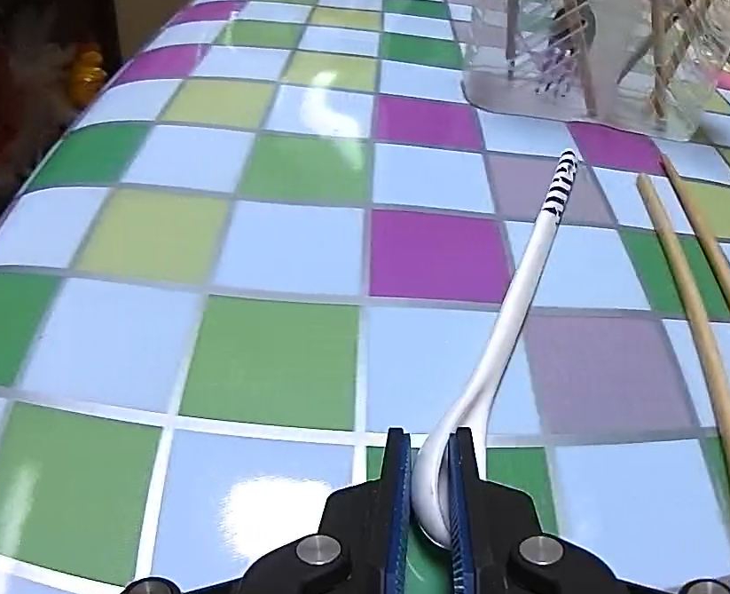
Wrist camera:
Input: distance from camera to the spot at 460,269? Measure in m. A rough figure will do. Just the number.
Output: 0.18
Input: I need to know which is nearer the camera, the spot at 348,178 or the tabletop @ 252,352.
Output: tabletop @ 252,352
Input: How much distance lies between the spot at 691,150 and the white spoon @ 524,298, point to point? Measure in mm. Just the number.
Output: 178
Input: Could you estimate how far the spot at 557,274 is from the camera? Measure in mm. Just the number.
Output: 183
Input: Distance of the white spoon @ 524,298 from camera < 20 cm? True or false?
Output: True
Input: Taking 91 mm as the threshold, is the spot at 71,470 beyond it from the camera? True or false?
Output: True
